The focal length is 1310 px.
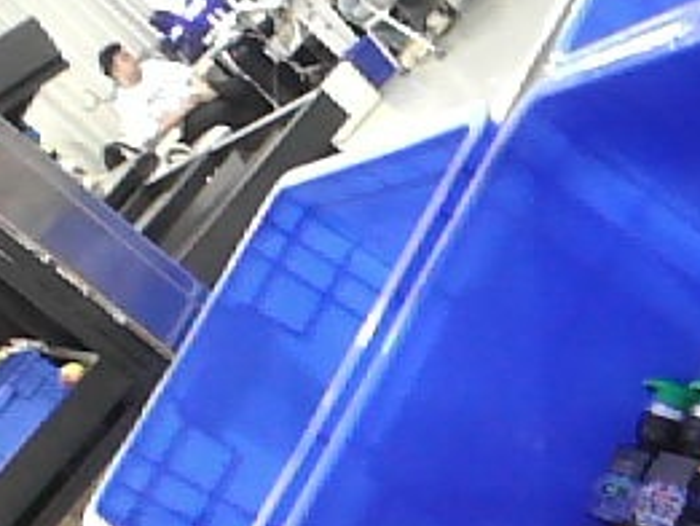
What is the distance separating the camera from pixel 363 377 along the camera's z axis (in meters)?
0.662

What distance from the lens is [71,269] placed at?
114.4 cm

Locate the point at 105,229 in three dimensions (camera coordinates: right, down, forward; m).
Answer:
(-0.209, -0.028, 1.152)

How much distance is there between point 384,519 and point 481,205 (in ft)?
0.535

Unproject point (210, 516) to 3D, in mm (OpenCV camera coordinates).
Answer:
(-117, 213, 1100)

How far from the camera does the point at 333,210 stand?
1116 millimetres

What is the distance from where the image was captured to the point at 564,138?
66.8 cm

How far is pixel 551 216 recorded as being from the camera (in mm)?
671

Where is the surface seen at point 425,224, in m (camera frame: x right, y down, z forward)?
(0.040, -0.021, 0.705)

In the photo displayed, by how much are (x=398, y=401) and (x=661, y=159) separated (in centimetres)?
17.5

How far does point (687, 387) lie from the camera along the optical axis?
2.091ft

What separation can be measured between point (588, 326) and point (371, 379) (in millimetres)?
119

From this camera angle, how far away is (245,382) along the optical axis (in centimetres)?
112.7

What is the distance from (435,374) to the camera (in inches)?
25.33

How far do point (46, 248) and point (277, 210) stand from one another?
0.646ft

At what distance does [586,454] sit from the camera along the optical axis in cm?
66.9

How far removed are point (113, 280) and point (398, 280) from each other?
0.520m
